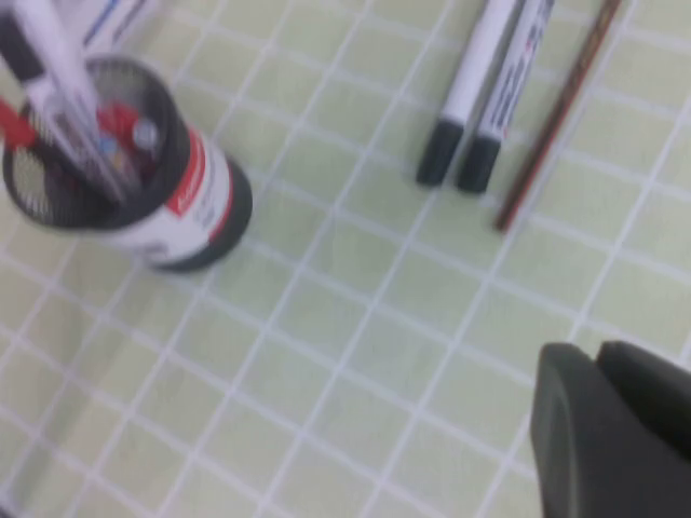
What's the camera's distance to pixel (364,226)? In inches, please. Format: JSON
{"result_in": 14.3}
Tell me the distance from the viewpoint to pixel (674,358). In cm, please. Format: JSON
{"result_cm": 30.4}
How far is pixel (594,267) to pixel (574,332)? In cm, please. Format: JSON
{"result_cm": 3.5}
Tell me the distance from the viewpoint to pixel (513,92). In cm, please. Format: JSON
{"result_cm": 35.8}
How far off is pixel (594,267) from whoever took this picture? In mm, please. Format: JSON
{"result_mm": 324}
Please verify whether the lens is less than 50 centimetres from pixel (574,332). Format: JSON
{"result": true}
